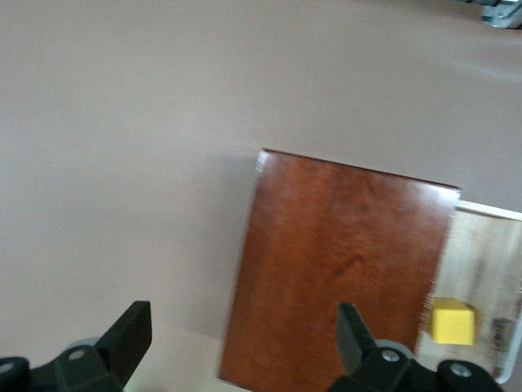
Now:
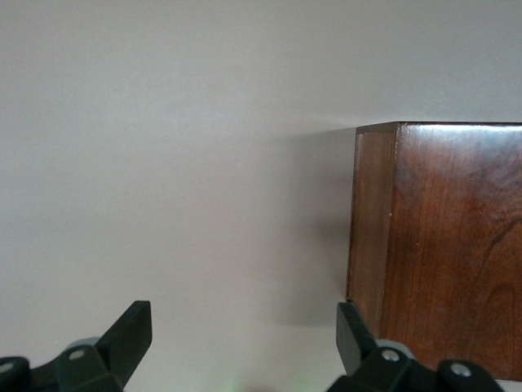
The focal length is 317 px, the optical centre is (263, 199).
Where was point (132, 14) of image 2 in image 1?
[117, 37]
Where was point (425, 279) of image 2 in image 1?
[270, 296]
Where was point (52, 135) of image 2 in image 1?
[37, 122]
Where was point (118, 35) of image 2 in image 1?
[103, 51]
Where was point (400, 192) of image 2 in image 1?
[256, 210]
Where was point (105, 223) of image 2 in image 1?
[61, 202]
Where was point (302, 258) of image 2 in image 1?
[215, 269]
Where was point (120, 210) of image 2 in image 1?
[74, 193]
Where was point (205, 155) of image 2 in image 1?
[150, 160]
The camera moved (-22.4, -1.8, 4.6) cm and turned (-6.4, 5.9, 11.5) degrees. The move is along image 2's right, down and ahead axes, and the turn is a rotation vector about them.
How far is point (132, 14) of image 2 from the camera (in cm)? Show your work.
In image 1: (117, 37)
Lens distortion: small
With the camera's turn undone = (117, 37) rotated by (6.4, -5.9, -11.5) degrees = (26, 19)
Disparity in x = 26 - 132 = -106 px
Pixels from centre = 26 - 263 = -237 px
Depth = (focal length × move right - pixels from centre × move ahead) / disparity = (317 × (-22.4) - (-237) × 4.6) / (-106) = (-7100.8 - (-1090.2)) / (-106) = -6010.6 / (-106) = 56.7 cm
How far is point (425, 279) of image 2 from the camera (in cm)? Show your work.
In image 1: (270, 296)
Lens distortion: small
With the camera's turn undone = (270, 296) rotated by (6.4, -5.9, -11.5) degrees = (253, 259)
Disparity in x = 253 - 425 = -172 px
Pixels from centre = 253 - 263 = -10 px
Depth = (focal length × move right - pixels from centre × move ahead) / disparity = (317 × (-22.4) - (-10) × 4.6) / (-172) = (-7100.8 - (-46)) / (-172) = -7054.8 / (-172) = 41.0 cm
